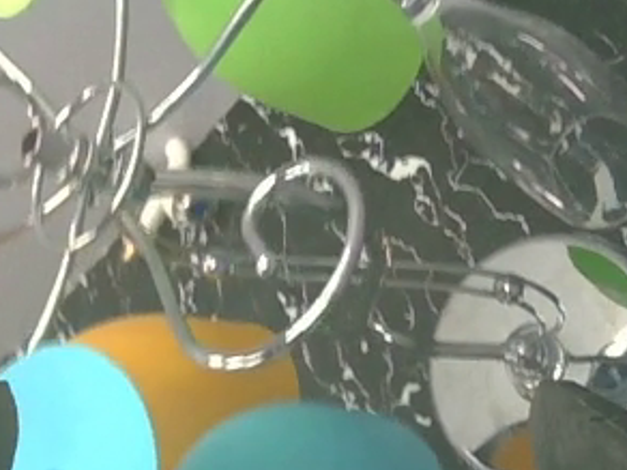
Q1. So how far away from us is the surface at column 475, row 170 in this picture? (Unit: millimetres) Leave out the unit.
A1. 592

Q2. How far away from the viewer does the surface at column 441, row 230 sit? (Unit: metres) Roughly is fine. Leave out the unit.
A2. 0.59

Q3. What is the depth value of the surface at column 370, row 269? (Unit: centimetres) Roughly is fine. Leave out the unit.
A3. 62

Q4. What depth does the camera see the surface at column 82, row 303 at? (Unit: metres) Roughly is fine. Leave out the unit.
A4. 0.82

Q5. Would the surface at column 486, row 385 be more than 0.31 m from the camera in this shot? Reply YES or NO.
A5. YES

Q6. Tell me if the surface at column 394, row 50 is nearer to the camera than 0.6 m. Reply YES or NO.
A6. YES

